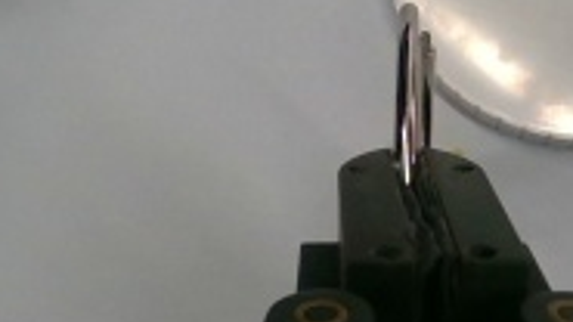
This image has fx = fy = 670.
closer to viewer point (144, 131) vs point (438, 270): point (438, 270)
depth at point (555, 60): 26 cm
closer to viewer point (487, 283) vs point (187, 128): point (487, 283)
distance from camera to point (134, 13): 33 cm
point (308, 125) distance to camera: 30 cm
